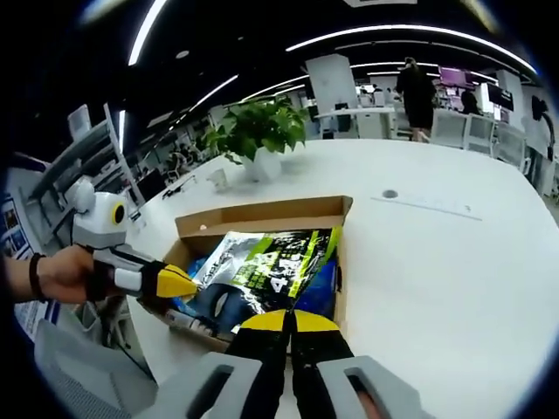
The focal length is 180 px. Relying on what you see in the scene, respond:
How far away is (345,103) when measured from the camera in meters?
4.054

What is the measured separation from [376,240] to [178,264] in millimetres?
364

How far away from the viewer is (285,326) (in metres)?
0.091

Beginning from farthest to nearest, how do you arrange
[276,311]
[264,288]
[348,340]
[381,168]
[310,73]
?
[310,73], [381,168], [348,340], [264,288], [276,311]

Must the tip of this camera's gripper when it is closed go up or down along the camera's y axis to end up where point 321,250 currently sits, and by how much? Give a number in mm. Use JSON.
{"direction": "up", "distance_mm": 32}

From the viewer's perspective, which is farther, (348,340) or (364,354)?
(348,340)

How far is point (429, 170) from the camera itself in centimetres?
44.3

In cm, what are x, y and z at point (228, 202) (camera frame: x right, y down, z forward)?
(-20.2, -7.2, 60.2)

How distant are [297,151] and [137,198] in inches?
71.63

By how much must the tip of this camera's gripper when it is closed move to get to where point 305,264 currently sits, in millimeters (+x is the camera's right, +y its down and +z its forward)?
(3, -21, 23)

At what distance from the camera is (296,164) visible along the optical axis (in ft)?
2.424

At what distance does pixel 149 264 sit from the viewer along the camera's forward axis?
16.5cm

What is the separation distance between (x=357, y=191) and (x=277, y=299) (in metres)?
0.389

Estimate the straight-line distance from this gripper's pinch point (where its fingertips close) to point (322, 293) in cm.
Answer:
6.8

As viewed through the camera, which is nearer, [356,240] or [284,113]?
[356,240]

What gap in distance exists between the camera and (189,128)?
4.923 m

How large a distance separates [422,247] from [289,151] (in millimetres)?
870

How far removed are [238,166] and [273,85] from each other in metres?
5.497

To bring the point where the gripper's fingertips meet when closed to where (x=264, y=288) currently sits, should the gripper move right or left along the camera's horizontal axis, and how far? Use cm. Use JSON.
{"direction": "left", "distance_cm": 3.1}

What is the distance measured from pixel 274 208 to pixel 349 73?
5862mm

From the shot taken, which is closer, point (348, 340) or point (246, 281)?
point (246, 281)

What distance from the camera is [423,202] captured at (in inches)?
13.34

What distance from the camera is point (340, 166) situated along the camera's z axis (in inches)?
24.09

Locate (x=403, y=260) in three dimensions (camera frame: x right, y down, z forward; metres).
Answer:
(0.182, 0.057, 0.246)

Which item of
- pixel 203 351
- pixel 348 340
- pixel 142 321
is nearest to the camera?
pixel 348 340

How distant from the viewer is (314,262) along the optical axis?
14.9 centimetres

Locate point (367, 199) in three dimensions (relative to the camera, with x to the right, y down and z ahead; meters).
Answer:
(0.187, -0.058, 0.405)
